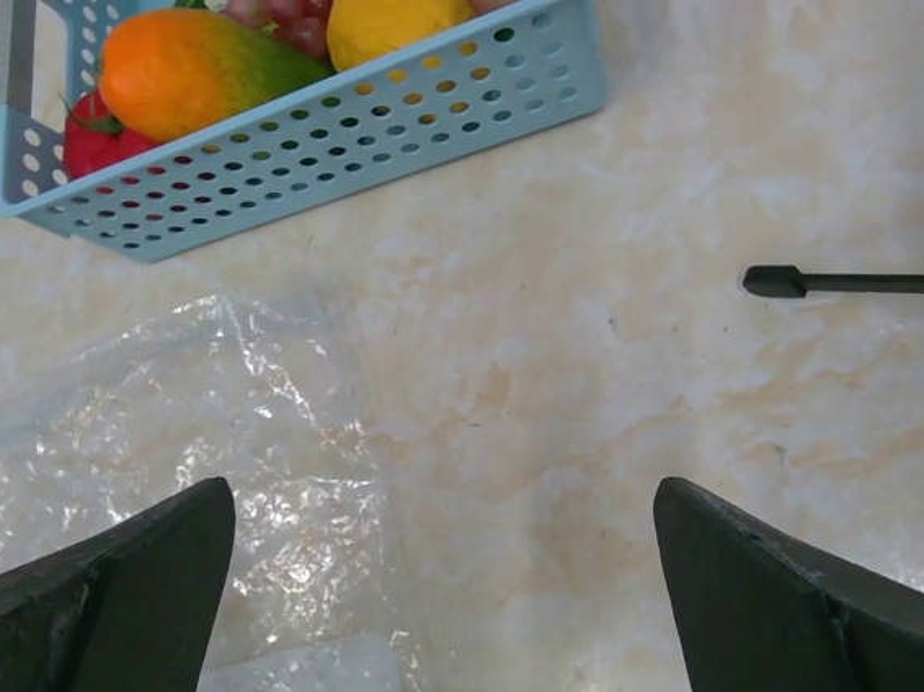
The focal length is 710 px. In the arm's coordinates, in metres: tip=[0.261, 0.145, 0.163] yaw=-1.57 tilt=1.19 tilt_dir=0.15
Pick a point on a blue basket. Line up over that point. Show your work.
Blue basket: pixel (503, 77)
Where the gripper would land: (581, 550)
Offset right in the image ≈ -0.011 m
Offset up in the image ≈ 0.185 m
Image right, in the arm's axes = (cos(yaw), sin(yaw)) = (cos(-1.57), sin(-1.57)) = (0.001, -1.000)
Image up, in the arm's axes = (-sin(yaw), cos(yaw)) = (1.000, 0.001)
Move = offset right * image right + offset up * image up = -0.011 * (0.001, -1.000) + 0.185 * (1.000, 0.001) = (0.185, 0.011) m
Target = tip + move = (0.261, 0.145) + (0.185, 0.011) = (0.446, 0.156) m
Length of the move = sqrt(0.185^2 + 0.011^2) = 0.185 m
Lined up before moving (within 0.02 m)? 0.185 >= 0.02, so no
